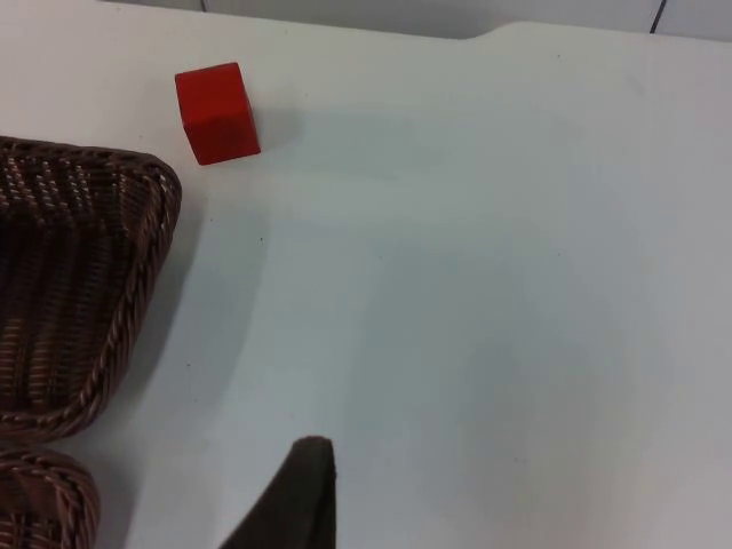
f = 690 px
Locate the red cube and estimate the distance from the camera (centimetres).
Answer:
(216, 112), 50.4 cm
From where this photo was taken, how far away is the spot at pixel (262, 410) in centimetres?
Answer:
Approximately 45.1 cm.
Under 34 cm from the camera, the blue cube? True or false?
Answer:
I don't see a blue cube.
